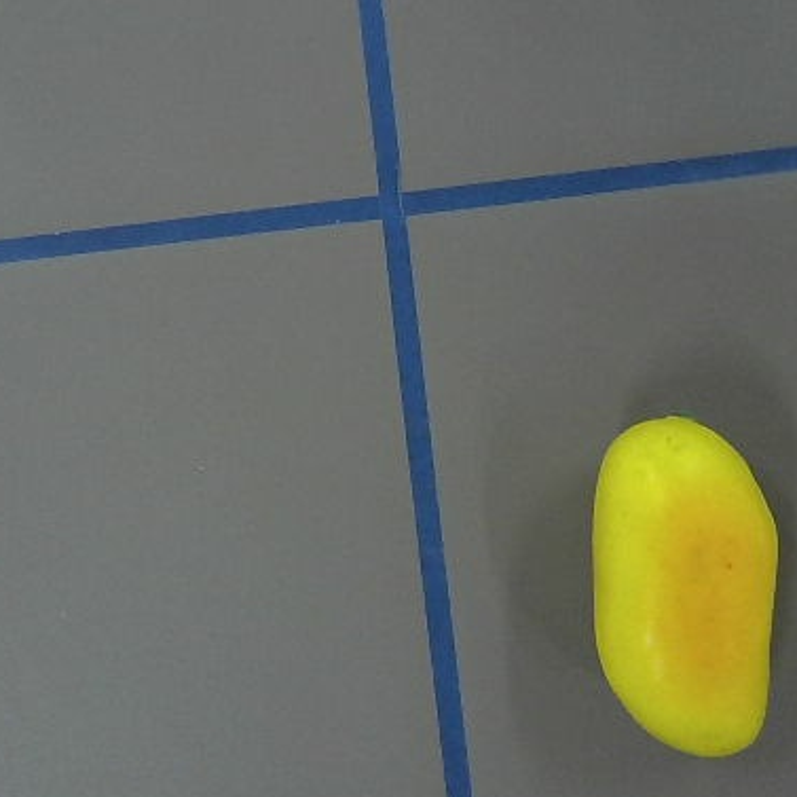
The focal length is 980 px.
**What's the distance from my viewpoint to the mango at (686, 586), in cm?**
Roughly 32.6cm

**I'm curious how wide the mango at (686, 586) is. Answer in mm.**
Roughly 61mm

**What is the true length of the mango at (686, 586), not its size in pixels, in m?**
Roughly 0.115m

